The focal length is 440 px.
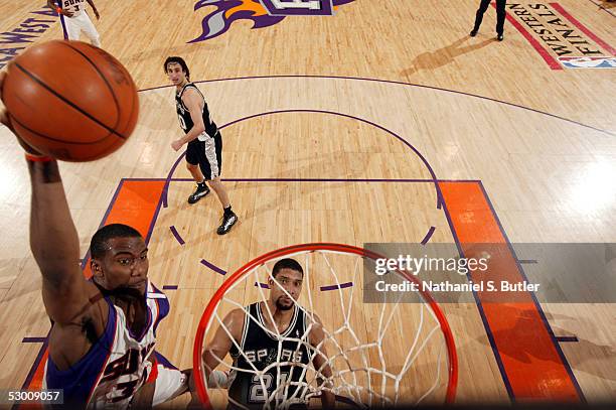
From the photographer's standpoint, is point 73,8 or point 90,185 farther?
point 73,8

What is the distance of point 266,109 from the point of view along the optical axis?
627 centimetres

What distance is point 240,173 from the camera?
5160 millimetres

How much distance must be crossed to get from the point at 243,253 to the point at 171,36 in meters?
5.82

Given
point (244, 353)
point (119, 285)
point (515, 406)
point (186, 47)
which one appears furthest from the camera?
point (186, 47)

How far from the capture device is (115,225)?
8.23 ft

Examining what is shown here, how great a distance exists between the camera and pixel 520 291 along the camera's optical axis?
3.94m

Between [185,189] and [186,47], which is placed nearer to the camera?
[185,189]

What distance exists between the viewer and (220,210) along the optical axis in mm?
4691

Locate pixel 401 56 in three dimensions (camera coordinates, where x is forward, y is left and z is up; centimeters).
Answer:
(772, -164, 261)

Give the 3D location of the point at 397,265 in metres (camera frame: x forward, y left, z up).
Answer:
(3.93, -0.80, -0.54)

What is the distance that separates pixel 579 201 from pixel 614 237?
1.82 ft

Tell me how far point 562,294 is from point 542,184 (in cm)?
160

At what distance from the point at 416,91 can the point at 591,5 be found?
19.1 feet

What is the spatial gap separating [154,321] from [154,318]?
0.08 ft

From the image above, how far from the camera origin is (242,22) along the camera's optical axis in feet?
29.1

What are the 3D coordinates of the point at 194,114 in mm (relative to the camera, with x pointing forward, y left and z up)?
(3879, 1002, 802)

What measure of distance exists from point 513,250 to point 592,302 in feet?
2.55

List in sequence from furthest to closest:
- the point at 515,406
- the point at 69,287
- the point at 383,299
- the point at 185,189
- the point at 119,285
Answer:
the point at 185,189, the point at 383,299, the point at 119,285, the point at 69,287, the point at 515,406

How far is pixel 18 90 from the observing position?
57.8 inches

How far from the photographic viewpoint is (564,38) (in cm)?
820

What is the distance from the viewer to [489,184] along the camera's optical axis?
5.06 meters

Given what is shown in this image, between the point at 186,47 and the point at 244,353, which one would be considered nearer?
the point at 244,353
